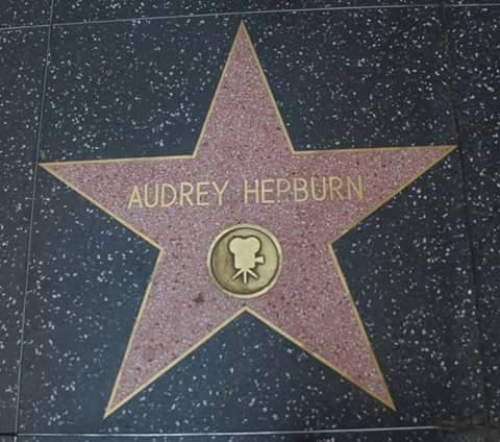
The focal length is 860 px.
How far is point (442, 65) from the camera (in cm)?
183.5
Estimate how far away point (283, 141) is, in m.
1.792
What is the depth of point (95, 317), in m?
1.719
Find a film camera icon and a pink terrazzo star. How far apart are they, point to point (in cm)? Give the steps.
Film camera icon: at (246, 256), depth: about 172.3 cm
Pink terrazzo star: at (294, 225), depth: about 174.2 cm
Gap across the image: about 11.6 cm
Depth gap = 174.2 - 172.3 = 1.9 cm
Distance = sqrt(gap across the image^2 + depth gap^2) = sqrt(11.6^2 + 1.9^2) = 11.8 cm
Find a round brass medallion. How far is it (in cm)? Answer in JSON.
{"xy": [245, 261], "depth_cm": 172.1}
